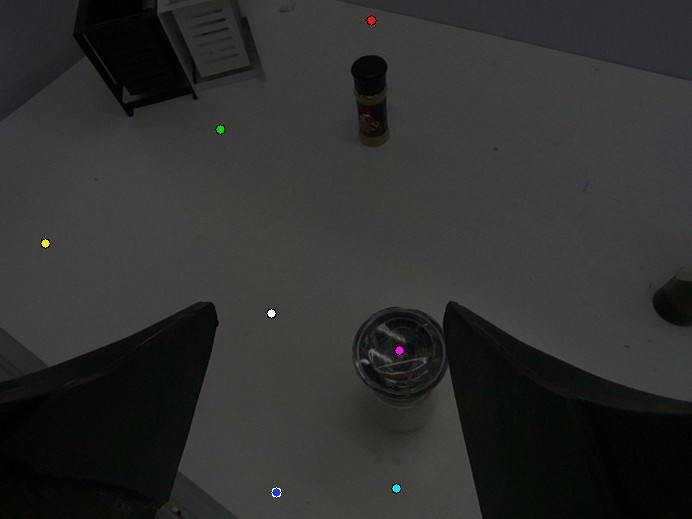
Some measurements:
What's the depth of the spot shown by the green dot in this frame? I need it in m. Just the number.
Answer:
0.597
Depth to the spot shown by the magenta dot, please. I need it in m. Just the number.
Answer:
0.277
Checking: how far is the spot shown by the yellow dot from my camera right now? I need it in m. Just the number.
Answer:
0.529
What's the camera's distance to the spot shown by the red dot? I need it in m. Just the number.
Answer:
0.688
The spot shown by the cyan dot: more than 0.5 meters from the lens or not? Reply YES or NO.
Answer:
NO
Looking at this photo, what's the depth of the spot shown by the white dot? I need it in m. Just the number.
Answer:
0.444
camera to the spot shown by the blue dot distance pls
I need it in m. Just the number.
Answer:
0.359
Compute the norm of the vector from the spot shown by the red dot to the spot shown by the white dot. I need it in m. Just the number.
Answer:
0.528
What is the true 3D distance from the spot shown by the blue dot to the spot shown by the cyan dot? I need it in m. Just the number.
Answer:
0.102
